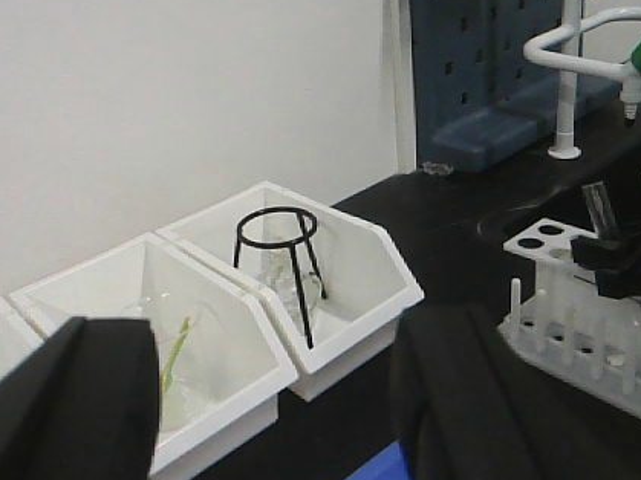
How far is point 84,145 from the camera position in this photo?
2.531 ft

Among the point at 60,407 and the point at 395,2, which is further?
the point at 395,2

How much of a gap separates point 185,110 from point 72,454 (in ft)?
2.573

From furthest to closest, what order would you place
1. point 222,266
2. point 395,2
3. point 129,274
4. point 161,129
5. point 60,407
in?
1. point 395,2
2. point 161,129
3. point 129,274
4. point 222,266
5. point 60,407

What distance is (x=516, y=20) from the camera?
3.844ft

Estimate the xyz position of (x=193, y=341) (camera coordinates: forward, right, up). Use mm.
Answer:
(719, -119, -96)

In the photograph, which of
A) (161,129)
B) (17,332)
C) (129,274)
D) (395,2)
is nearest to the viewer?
(17,332)

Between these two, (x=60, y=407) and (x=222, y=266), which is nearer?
(x=60, y=407)

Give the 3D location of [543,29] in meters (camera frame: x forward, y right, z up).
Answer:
(1.230, 0.363, 0.342)

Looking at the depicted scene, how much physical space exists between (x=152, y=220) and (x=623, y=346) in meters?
0.499

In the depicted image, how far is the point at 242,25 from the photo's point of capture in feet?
2.811

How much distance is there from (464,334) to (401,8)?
0.961 m

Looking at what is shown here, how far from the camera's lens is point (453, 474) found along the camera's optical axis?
84 millimetres

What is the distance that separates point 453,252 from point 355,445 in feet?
1.086

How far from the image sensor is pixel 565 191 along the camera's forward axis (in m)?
1.048

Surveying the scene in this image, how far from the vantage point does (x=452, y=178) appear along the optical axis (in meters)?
1.100

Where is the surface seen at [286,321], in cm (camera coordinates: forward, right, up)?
(66.7, -2.9, -7.1)

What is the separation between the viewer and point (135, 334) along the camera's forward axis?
11.7cm

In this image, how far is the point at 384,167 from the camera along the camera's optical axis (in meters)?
1.114

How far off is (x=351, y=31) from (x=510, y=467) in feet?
3.092

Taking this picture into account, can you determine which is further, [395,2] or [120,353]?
[395,2]

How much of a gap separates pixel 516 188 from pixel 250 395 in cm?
56.6

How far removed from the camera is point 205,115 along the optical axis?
0.863 m
